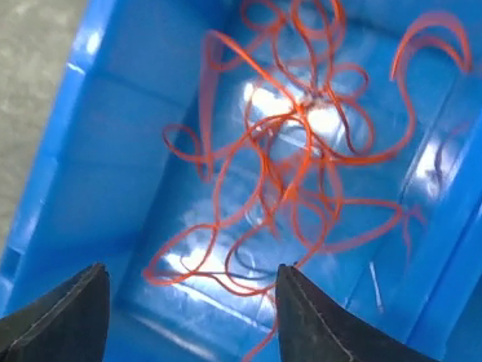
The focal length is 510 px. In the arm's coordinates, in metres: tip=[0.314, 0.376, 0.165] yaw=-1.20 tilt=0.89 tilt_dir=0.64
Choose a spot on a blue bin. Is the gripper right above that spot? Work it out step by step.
Blue bin: pixel (106, 198)
Where the gripper would land: (282, 238)
Offset right in the picture ≈ -0.073 m
Offset up in the picture ≈ 0.022 m
Picture right, in the arm's axes = (cos(yaw), sin(yaw)) = (cos(-1.20), sin(-1.20)) = (0.362, -0.932)
Picture up, in the arm's axes = (-sin(yaw), cos(yaw)) = (0.932, 0.362)
Move = offset right · picture right + offset up · picture up = -0.073 · (0.362, -0.932) + 0.022 · (0.932, 0.362) = (-0.006, 0.076) m
Target = tip + move = (0.314, 0.376) + (-0.006, 0.076) = (0.308, 0.452) m
Length of the move = √((-0.006)² + 0.076²) = 0.076 m
Lined up (within 0.02 m)? 0.076 ≥ 0.02, so no
